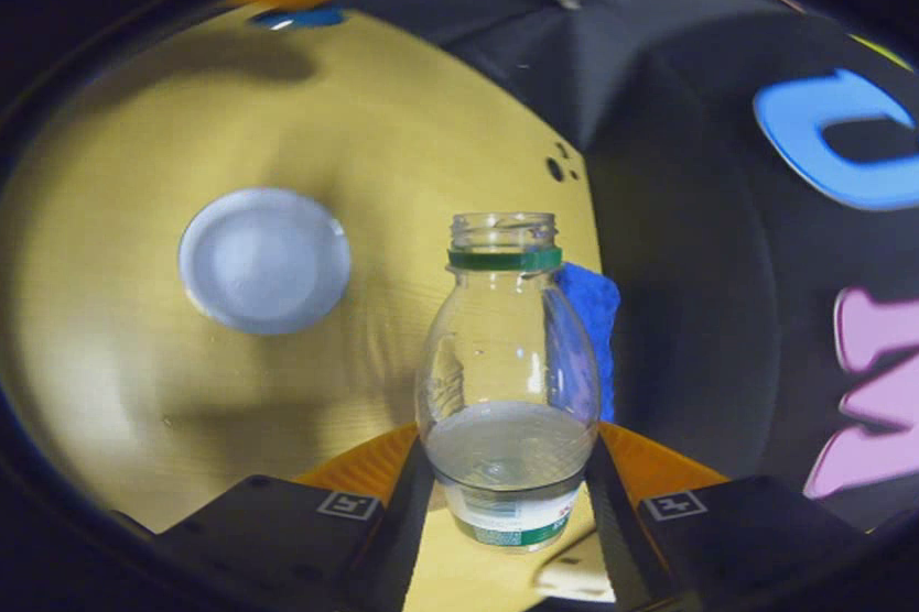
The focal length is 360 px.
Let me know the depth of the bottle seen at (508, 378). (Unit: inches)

3.9 in.

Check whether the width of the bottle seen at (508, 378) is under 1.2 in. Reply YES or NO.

NO.

